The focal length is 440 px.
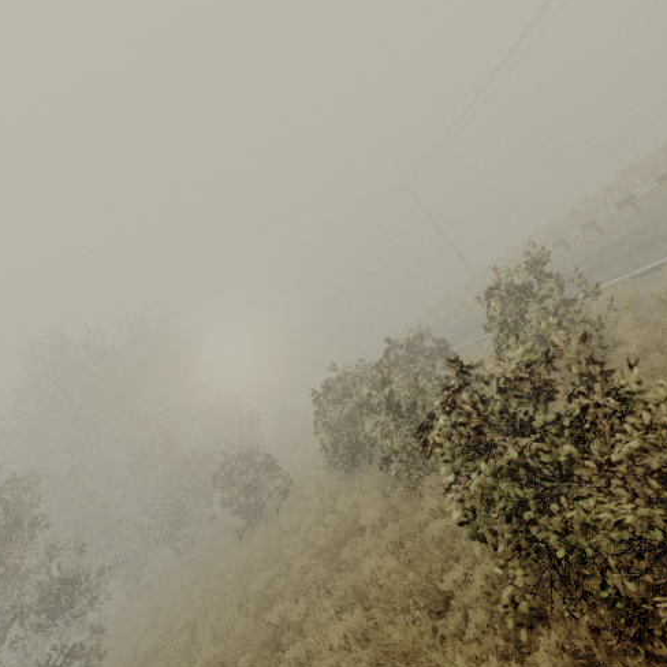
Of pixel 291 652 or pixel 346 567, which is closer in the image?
pixel 291 652

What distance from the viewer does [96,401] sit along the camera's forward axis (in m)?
28.2

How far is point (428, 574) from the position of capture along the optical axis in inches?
263

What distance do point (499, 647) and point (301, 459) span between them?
75.0 ft

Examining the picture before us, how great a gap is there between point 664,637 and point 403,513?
22.0 ft

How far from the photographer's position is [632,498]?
373 cm

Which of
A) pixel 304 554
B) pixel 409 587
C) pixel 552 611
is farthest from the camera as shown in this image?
pixel 304 554

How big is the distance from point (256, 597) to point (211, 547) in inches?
524

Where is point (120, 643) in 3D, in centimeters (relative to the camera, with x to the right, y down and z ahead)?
(-950, 1378, 1897)

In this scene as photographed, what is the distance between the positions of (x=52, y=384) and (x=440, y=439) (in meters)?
28.6

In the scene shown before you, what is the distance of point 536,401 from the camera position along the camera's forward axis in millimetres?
5228

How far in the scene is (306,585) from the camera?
10.2m

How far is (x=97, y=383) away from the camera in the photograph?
94.2ft

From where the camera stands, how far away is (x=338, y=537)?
11831 mm

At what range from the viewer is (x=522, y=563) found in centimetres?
454

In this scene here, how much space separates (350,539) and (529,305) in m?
7.27

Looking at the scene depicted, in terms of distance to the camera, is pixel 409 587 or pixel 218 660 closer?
pixel 409 587

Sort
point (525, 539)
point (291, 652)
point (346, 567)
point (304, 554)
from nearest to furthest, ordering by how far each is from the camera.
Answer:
point (525, 539) < point (291, 652) < point (346, 567) < point (304, 554)

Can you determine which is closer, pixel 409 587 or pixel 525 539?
pixel 525 539

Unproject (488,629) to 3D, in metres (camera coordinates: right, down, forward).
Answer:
(1.94, 3.73, 5.62)

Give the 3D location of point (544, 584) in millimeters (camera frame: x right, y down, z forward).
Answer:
(2698, 3231, 5777)

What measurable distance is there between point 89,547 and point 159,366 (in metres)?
14.9
